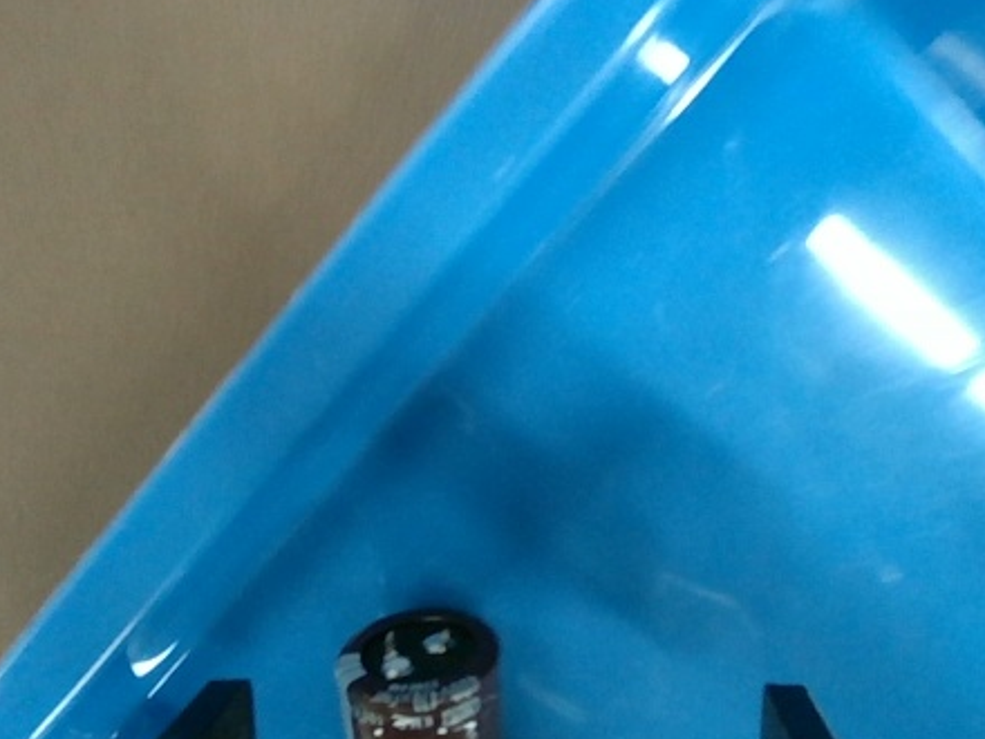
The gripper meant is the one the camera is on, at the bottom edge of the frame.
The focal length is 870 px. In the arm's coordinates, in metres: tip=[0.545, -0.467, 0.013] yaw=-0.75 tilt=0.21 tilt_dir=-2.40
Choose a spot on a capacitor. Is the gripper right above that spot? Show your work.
Capacitor: pixel (417, 672)
Where the gripper would land: (507, 731)
Gap right in the picture ≈ -0.014 m
Gap up in the picture ≈ 0.018 m
Picture right, in the arm's axes = (cos(yaw), sin(yaw)) = (cos(-0.75), sin(-0.75)) = (0.732, -0.682)
Picture up, in the arm's axes = (-sin(yaw), cos(yaw)) = (0.682, 0.732)
Move = gap right · picture right + gap up · picture up = -0.014 · (0.732, -0.682) + 0.018 · (0.682, 0.732) = (0.002, 0.023) m
Goal = tip + move = (0.545, -0.467) + (0.002, 0.023) = (0.547, -0.444) m
Length of the move = √(0.002² + 0.023²) = 0.023 m
Lined up (within 0.02 m)? 0.023 ≥ 0.02, so no
